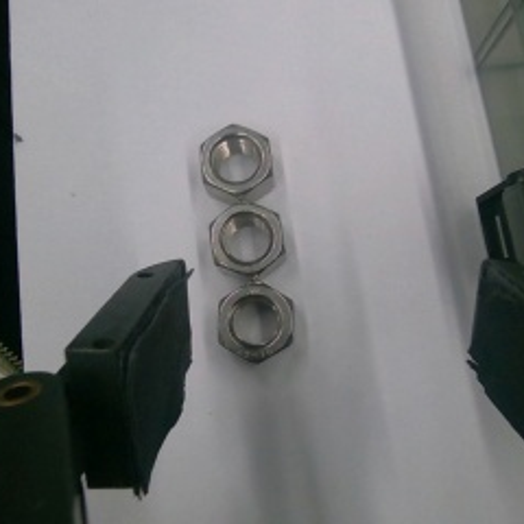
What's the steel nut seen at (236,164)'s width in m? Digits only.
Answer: 0.020
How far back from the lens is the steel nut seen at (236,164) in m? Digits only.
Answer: 0.149
